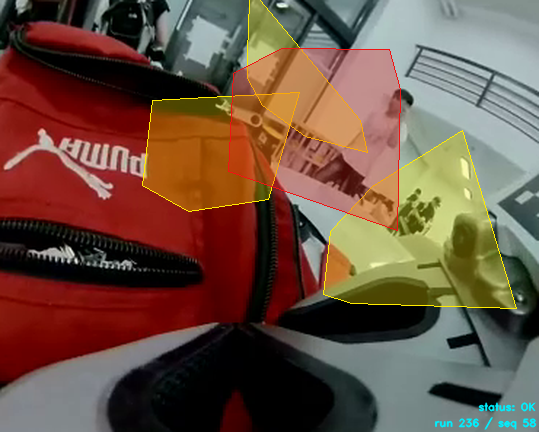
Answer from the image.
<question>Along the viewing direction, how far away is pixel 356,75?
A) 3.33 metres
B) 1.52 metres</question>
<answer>A</answer>
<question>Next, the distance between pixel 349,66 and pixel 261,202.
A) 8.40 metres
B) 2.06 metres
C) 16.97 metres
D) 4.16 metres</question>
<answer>D</answer>
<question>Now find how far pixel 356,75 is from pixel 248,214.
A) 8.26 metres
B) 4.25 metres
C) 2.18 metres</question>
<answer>B</answer>
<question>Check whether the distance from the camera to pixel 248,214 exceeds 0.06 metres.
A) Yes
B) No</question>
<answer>A</answer>
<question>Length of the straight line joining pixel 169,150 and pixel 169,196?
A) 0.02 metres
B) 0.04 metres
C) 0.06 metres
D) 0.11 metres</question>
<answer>B</answer>
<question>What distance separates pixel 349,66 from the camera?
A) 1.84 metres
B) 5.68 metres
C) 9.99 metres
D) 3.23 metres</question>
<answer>D</answer>
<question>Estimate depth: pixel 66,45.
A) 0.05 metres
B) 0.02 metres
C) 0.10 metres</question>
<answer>C</answer>
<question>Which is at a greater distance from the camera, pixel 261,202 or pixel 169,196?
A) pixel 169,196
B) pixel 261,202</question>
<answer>B</answer>
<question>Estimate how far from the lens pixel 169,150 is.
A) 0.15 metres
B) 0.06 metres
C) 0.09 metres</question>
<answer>A</answer>
